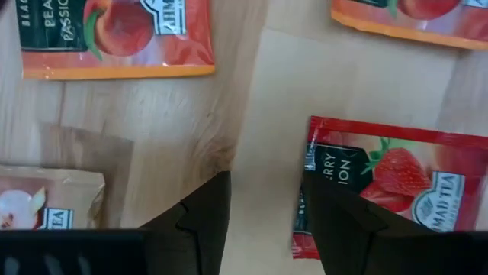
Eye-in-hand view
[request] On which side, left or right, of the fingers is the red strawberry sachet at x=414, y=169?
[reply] Pretty sure it's right.
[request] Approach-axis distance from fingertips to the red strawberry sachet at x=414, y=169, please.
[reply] Still 0.6 centimeters.
